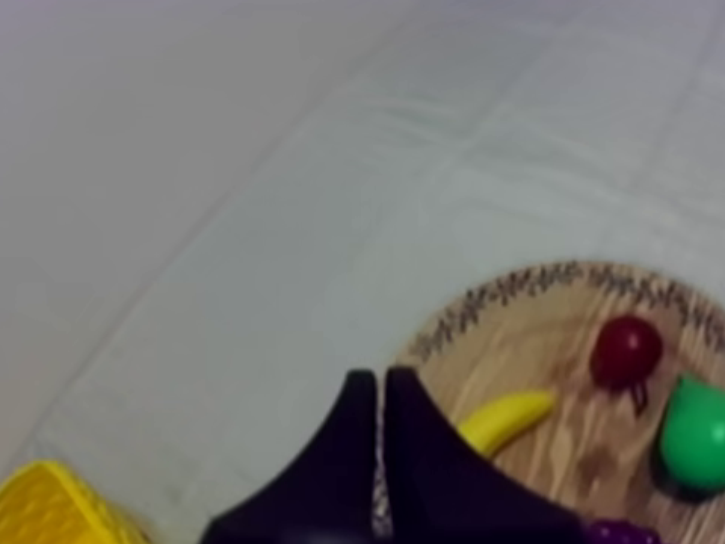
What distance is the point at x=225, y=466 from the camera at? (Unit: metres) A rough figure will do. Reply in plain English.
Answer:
The point at x=225, y=466 appears at a camera distance of 0.48 m.
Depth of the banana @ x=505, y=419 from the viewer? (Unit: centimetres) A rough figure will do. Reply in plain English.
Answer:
The banana @ x=505, y=419 sits 40 cm from the camera.
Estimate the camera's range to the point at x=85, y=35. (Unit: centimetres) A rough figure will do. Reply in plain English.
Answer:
Looking through the camera, the point at x=85, y=35 is about 49 cm away.
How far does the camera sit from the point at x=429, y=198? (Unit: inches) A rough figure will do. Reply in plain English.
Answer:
From where the picture was taken, the point at x=429, y=198 is about 23 in away.
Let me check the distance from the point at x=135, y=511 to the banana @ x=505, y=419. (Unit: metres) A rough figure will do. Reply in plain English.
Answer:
The distance separating the point at x=135, y=511 and the banana @ x=505, y=419 is roughly 0.35 m.
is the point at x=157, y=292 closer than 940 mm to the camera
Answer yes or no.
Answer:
Yes
